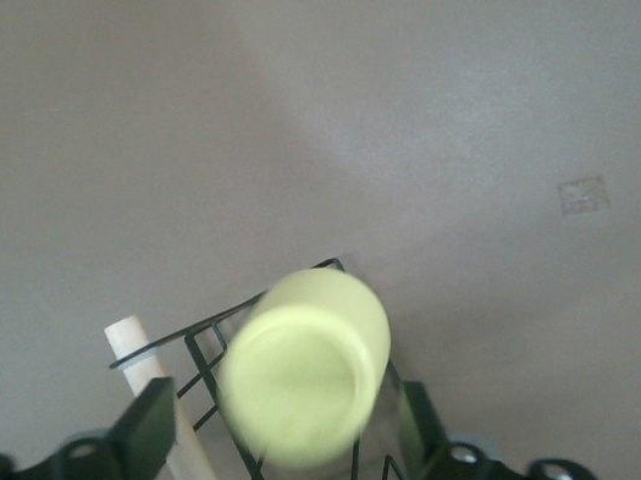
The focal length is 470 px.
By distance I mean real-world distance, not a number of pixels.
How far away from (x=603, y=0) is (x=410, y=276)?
8.94 inches

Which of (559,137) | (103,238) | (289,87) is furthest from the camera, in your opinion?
(103,238)

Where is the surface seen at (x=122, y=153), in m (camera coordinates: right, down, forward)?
(-0.159, -0.070, 0.377)

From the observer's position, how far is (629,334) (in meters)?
0.31

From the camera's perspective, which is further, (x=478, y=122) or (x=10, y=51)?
(x=10, y=51)

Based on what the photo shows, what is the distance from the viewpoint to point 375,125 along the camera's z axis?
13.39 inches

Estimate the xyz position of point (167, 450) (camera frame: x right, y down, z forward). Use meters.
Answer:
(-0.047, 0.064, 0.145)

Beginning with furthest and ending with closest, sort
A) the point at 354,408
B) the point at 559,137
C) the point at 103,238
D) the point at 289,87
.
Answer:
the point at 103,238 → the point at 289,87 → the point at 559,137 → the point at 354,408

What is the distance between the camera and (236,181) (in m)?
0.36

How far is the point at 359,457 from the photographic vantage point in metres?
0.34

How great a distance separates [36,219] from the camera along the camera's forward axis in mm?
393

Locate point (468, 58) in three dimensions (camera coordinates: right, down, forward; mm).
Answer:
(104, -128, 327)

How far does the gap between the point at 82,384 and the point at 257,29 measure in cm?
31.5

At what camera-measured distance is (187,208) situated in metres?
0.37

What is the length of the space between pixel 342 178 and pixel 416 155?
56 mm

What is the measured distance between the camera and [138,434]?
0.400 ft

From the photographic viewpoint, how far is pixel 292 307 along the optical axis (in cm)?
17.8

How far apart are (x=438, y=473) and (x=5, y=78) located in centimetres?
45.7

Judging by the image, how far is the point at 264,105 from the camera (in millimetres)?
355

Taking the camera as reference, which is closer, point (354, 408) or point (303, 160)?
point (354, 408)

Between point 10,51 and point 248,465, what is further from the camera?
point 10,51

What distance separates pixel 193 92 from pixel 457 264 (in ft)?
0.78

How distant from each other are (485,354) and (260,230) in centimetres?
18.4
